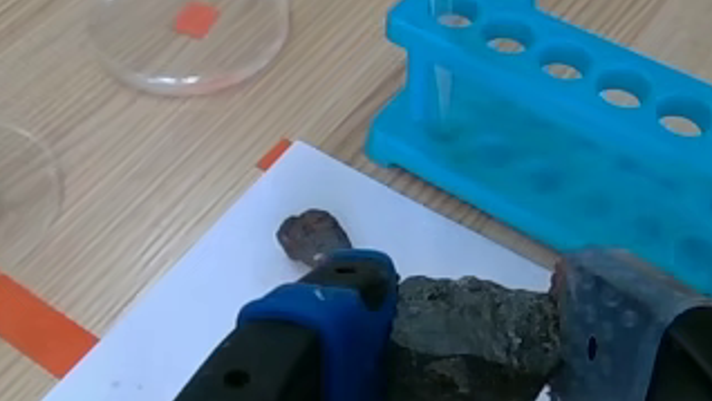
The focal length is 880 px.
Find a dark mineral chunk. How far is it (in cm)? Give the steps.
Pixel: (473, 348)
Opposite edges: (388, 347), (547, 377)
Size in pixels = √((547 - 388)² + (377 - 347)²) = 162 px
Real size ≈ 2.5 cm
Depth = focal length × real size / size in pixels = 880 × 2.5 / 162 = 13.6 cm
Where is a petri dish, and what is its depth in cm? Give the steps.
Pixel: (191, 23)
Opposite edges: (90, 23), (287, 23)
Size in pixels = 287 - 90 = 197 px
Real size ≈ 9.2 cm
Depth = focal length × real size / size in pixels = 880 × 9.2 / 197 = 41.1 cm
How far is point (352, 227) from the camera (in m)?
0.34
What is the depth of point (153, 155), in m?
0.36
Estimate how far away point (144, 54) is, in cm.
39.5
